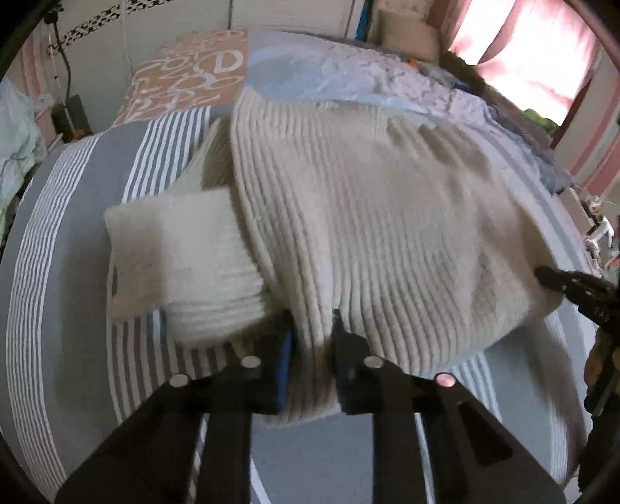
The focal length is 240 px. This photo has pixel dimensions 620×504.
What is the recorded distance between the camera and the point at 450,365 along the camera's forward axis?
114mm

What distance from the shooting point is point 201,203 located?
0.417 feet

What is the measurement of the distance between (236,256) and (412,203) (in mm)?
123

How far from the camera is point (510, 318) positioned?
0.404 feet

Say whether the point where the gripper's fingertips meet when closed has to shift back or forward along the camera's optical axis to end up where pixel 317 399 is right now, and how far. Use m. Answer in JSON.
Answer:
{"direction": "back", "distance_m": 0.036}

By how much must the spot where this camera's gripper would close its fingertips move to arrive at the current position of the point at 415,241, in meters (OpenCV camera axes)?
(0.067, -0.043, 0.010)

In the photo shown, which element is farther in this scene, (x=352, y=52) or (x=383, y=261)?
(x=352, y=52)

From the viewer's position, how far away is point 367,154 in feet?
0.597

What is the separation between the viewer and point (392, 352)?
107mm

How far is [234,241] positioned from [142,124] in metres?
0.278

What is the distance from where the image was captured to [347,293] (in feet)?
0.396

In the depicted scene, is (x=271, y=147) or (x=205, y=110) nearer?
(x=271, y=147)

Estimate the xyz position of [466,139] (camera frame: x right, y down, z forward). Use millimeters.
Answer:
(210, -155, 242)

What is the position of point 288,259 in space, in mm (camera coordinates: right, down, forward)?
(-10, 2, 113)

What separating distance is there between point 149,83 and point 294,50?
68.4 centimetres

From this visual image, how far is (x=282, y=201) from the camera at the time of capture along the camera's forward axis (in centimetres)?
12.5

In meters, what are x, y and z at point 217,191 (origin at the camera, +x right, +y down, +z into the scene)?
(-0.057, -0.039, 0.134)

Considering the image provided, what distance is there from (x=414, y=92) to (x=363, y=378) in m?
1.167

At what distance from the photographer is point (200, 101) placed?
61.6cm

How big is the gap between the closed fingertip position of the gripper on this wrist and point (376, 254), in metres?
0.051

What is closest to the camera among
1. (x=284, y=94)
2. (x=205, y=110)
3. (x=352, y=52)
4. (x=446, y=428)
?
(x=446, y=428)

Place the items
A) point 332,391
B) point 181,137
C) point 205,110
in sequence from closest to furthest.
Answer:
point 332,391 → point 181,137 → point 205,110

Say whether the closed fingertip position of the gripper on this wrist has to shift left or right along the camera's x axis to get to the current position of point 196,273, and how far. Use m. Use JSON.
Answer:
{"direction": "left", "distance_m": 0.057}

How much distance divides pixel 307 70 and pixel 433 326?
3.086ft

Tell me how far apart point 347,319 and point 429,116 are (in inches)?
17.91

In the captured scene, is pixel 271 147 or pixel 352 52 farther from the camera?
pixel 352 52

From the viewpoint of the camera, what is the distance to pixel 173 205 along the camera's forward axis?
121 mm
